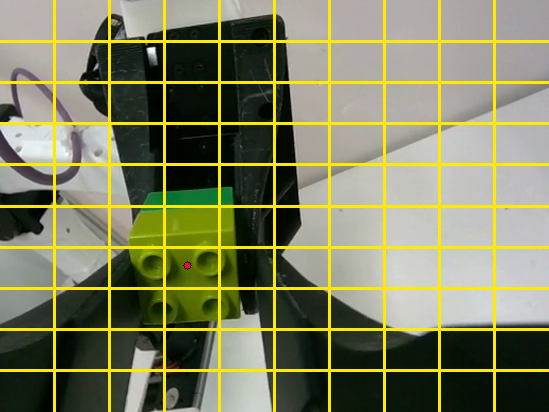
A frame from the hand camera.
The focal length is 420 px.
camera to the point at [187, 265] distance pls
131 millimeters from the camera.
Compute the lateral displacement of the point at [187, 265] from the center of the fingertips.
4 millimeters left to line up with the point at [187, 265].
